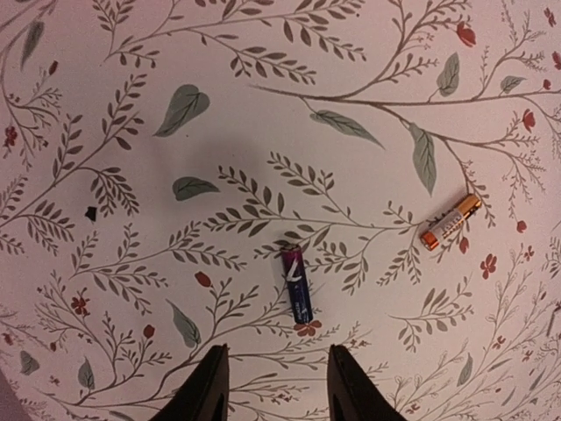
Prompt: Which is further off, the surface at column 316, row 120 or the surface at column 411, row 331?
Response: surface at column 411, row 331

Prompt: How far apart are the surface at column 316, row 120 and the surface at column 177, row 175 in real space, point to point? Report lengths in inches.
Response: 2.9

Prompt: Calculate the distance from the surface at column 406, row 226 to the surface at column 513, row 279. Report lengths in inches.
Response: 4.4

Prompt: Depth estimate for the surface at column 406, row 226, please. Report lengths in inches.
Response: 6.1

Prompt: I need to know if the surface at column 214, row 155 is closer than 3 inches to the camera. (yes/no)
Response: no

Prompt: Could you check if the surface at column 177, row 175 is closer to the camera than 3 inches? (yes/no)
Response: no

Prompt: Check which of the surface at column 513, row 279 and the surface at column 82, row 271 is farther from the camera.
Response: surface at column 513, row 279

